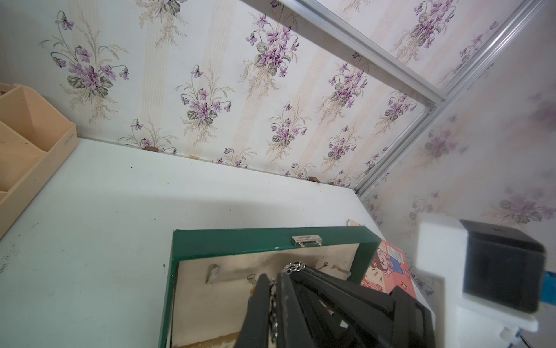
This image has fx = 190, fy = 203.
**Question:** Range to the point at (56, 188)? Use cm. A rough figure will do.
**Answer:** Estimated at 31cm.

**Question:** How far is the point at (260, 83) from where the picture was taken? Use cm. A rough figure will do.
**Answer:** The depth is 46cm.

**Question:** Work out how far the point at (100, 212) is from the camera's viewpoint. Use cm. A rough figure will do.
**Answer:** 32cm.

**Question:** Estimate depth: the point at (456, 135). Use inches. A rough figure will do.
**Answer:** Around 23in.

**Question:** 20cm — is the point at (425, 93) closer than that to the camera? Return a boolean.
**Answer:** False

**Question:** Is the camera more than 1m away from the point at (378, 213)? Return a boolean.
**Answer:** False

